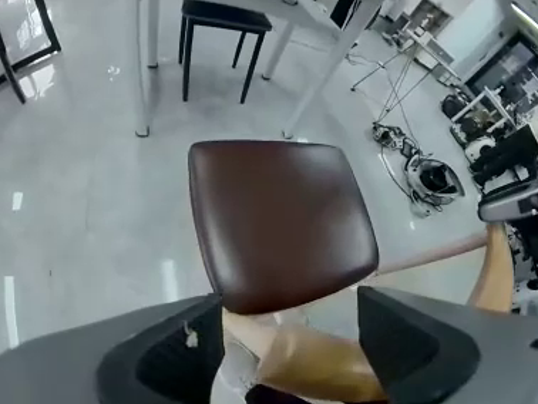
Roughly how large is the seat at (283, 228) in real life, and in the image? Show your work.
Actual size ~ 32.4 cm
Endpoints: (262, 141), (302, 303)
Size in the image = sqrt((302 - 262)**2 + (303 - 141)**2) = 167 px
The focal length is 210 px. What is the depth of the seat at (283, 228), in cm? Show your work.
Depth = focal length * actual size / size in the image = 210 * 32.4 / 167 = 40.7 cm
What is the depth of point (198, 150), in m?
0.389
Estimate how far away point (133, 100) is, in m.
0.637
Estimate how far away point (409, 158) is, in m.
1.536
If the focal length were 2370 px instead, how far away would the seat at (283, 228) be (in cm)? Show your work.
Depth = focal length * actual size / size in the image = 2370 * 32.4 / 167 = 459.8 cm
